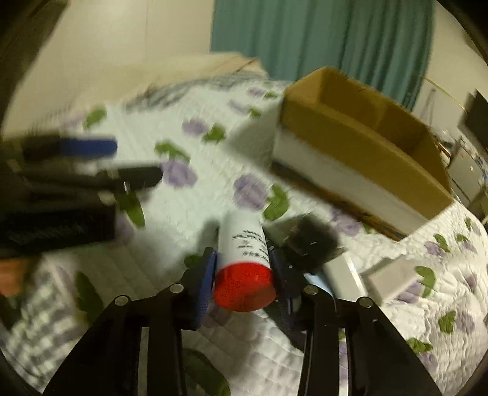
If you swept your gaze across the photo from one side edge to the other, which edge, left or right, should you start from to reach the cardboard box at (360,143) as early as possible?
right
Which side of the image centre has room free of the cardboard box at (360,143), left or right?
left
